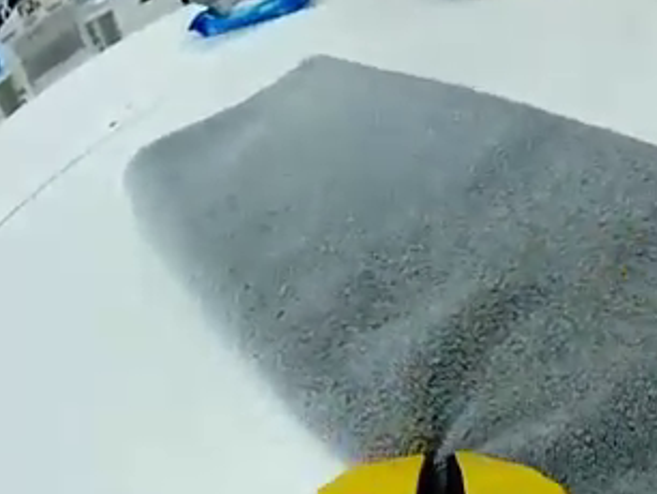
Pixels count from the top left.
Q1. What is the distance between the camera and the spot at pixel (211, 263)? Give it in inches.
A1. 8.4

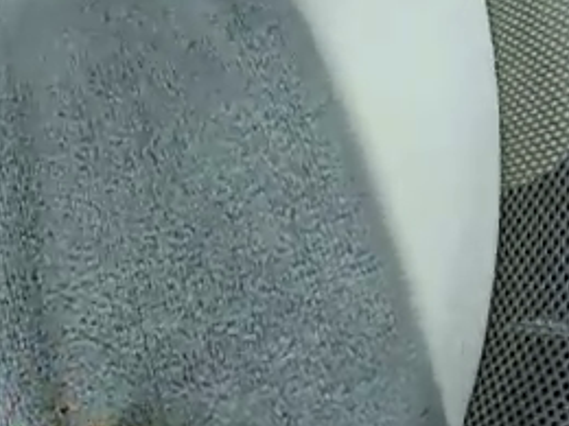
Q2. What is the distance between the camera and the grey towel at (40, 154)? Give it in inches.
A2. 5.0

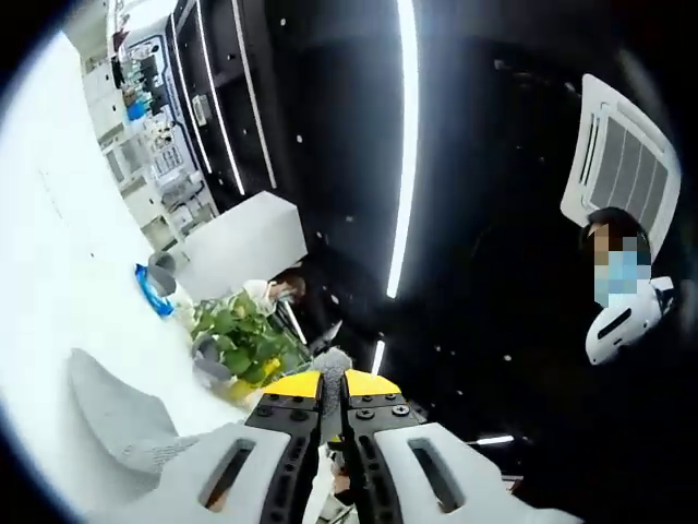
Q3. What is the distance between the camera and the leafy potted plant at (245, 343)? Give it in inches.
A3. 25.0

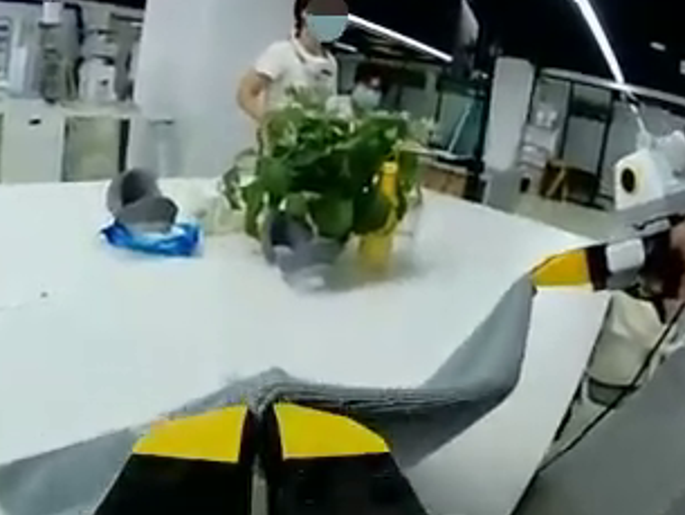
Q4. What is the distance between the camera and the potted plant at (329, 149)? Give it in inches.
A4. 32.4

